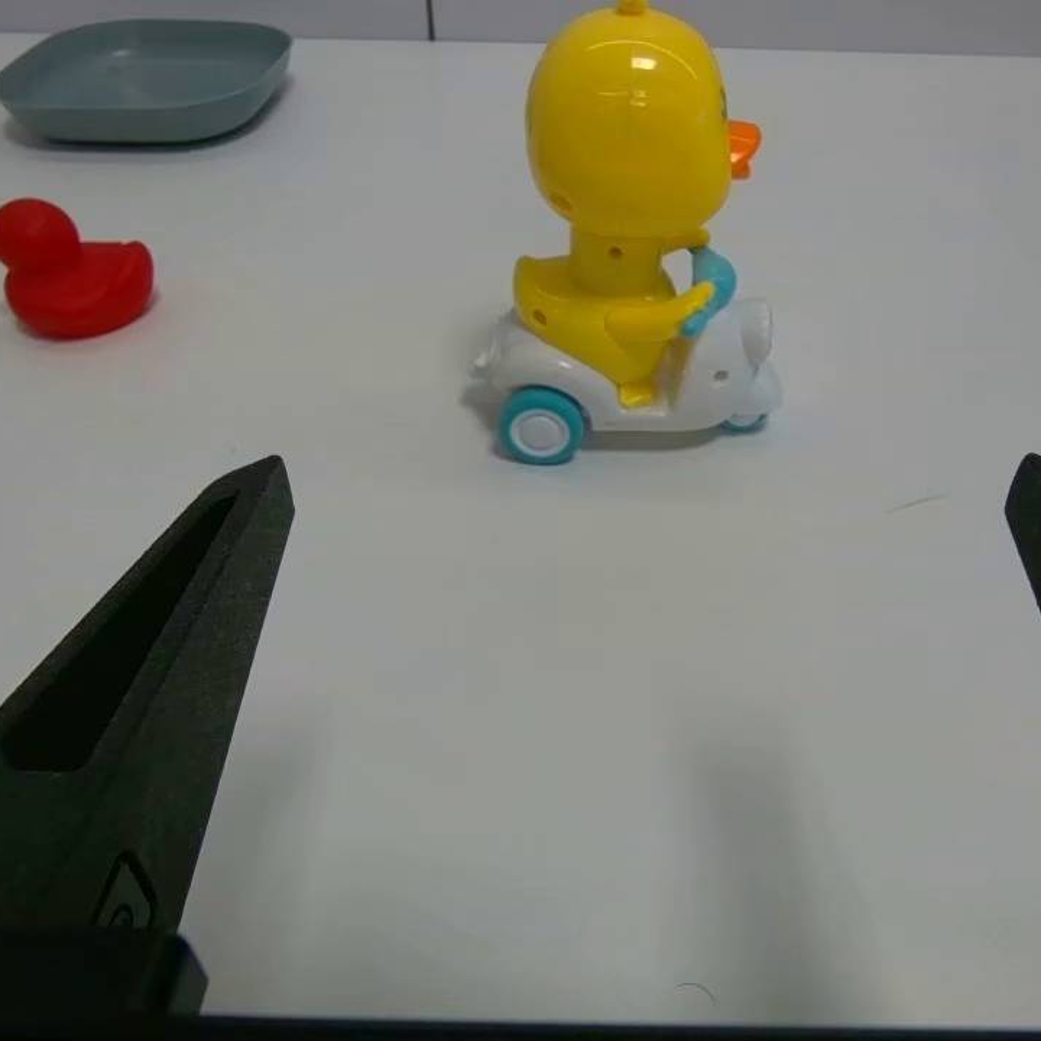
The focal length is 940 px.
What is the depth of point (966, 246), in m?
0.386
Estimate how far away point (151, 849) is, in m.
0.079
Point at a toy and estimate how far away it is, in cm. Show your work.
Location: (78, 284)
Opposite edges: (38, 333), (79, 240)
Apparent size = √((79 - 38)² + (333 - 240)²) = 102 px
Actual size ≈ 3.6 cm
Distance = focal length · actual size / apparent size = 940 · 3.6 / 102 = 33.2 cm
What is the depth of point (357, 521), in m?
0.264
